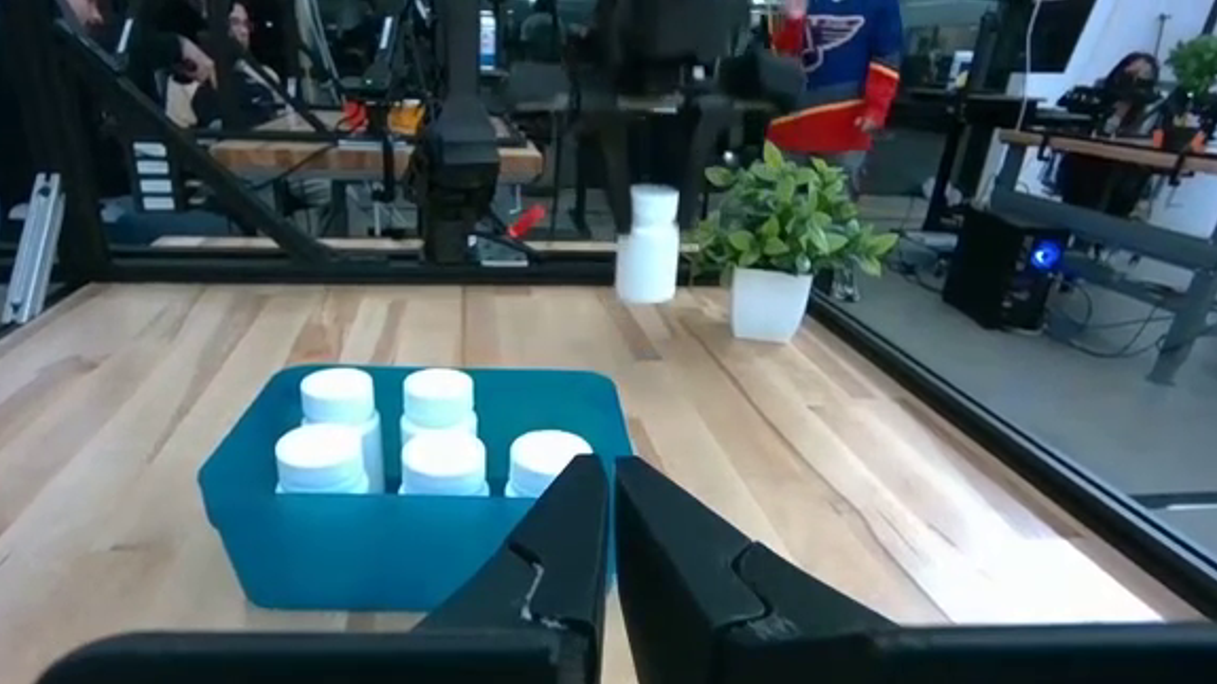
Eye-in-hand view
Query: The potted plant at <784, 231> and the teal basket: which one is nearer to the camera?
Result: teal basket
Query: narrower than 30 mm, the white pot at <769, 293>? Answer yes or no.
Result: No.
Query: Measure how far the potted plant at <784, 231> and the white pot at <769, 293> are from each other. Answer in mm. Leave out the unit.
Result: 54
